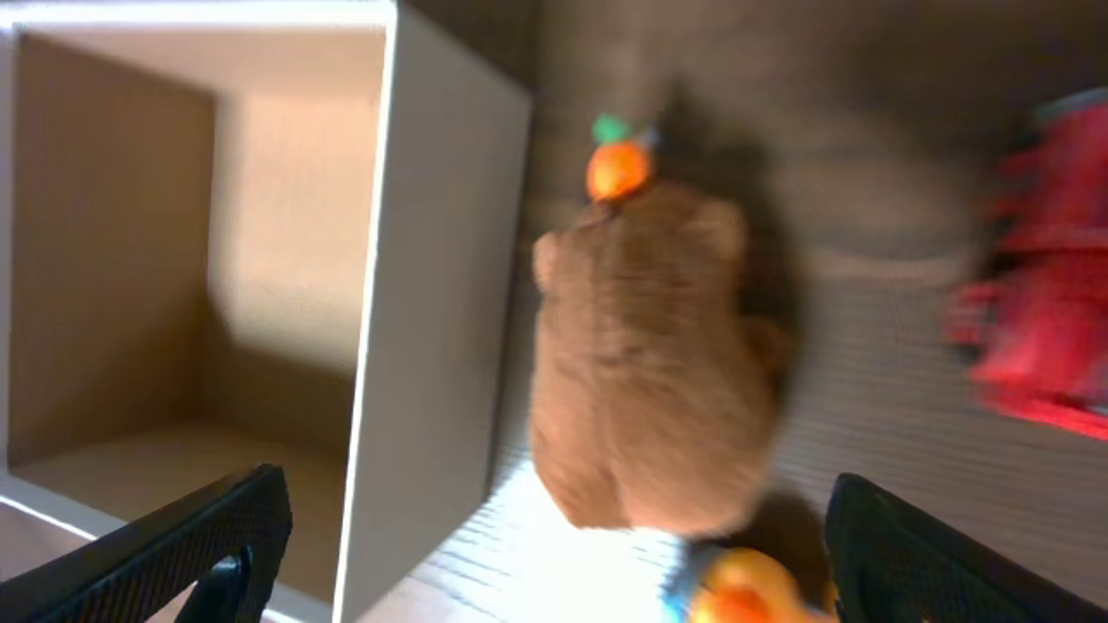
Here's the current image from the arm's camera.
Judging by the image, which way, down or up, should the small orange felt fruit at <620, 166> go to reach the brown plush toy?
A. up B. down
B
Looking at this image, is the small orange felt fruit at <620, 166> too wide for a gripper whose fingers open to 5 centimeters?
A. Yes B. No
B
